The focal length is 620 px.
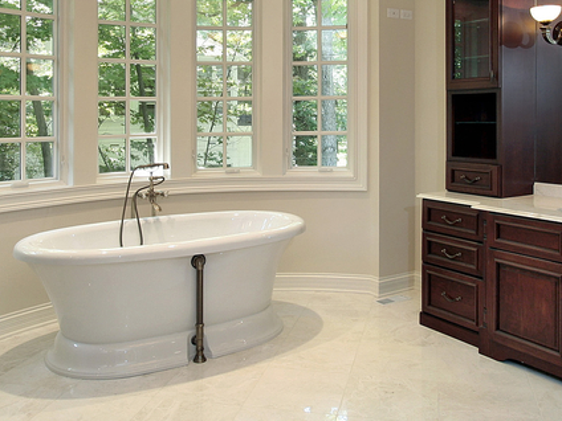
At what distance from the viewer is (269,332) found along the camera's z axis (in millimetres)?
3752

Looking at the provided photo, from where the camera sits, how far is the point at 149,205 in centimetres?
434

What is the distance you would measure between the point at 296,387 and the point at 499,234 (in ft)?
4.31

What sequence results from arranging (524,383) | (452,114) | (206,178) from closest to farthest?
1. (524,383)
2. (452,114)
3. (206,178)

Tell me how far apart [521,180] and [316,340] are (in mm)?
1527

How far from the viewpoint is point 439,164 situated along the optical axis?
435 cm

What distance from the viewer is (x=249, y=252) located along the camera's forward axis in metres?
3.53

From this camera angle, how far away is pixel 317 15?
4.55 metres

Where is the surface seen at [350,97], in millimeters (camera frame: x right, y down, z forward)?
(527, -858, 4533)

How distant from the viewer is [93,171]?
422 cm

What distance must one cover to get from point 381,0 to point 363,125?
911 mm

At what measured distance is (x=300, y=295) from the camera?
4579mm

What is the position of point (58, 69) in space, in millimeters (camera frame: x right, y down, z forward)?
(-1456, -943, 4077)

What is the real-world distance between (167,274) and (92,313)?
0.40 metres

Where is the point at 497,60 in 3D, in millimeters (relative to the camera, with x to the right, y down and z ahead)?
(1256, -871, 3407)

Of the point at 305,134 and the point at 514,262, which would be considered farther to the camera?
the point at 305,134

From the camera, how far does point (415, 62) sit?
4428 millimetres

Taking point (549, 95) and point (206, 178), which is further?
point (206, 178)

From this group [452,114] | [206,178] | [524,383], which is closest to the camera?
[524,383]

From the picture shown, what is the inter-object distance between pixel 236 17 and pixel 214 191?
1330 mm

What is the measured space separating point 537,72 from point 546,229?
1038 millimetres

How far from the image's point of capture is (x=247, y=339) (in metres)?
3.64
